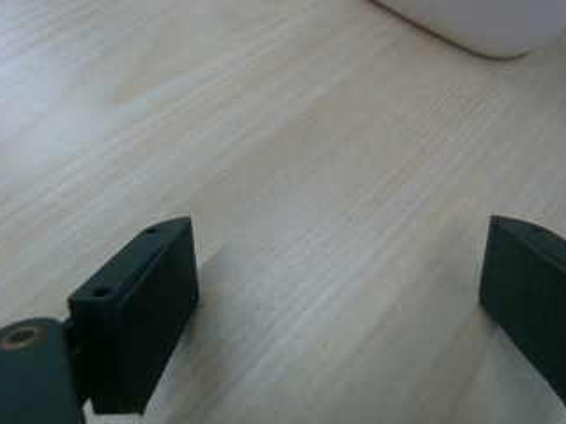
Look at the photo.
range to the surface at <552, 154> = 12.6 cm.
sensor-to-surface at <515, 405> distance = 8.9 cm.
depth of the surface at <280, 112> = 14.0 cm.
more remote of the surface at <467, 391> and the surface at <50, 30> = The surface at <50, 30>.
